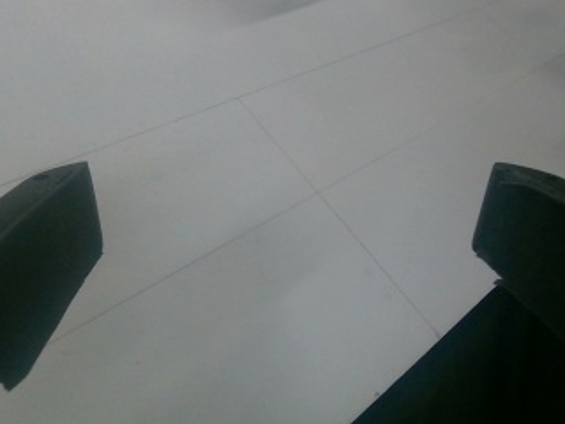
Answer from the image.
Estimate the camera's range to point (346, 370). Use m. 0.194 m
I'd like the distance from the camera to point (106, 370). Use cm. 16.9 cm
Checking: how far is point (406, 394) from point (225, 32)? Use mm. 284 mm
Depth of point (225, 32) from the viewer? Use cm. 30.8 cm
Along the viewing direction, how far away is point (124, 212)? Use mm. 210 mm
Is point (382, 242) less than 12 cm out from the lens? no
